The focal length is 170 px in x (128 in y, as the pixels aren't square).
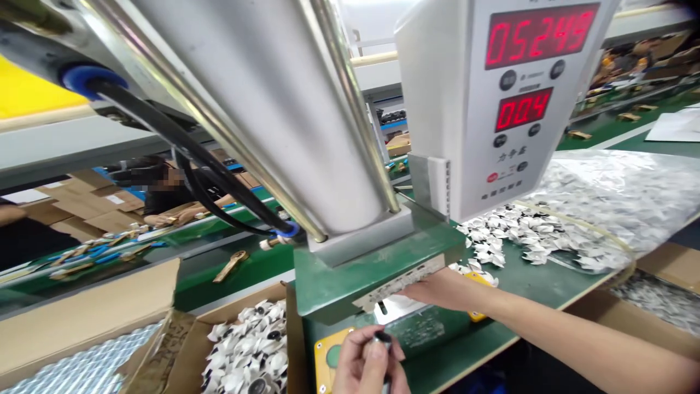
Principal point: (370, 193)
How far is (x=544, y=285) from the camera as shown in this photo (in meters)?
0.308

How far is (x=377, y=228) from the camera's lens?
4.65 inches

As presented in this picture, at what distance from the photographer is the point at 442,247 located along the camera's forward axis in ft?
0.385

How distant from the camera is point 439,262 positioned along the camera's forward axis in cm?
12.3

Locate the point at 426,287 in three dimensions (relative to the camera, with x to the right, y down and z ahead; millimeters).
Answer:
(64, 142, 197)

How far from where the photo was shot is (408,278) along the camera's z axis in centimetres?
11.8

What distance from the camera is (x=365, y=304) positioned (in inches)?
4.30

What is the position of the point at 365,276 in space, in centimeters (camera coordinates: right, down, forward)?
(-0.3, 6.9, 10.9)

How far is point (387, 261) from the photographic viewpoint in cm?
11.5

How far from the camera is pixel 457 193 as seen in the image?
11.6 cm

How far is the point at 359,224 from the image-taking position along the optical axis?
0.120 meters
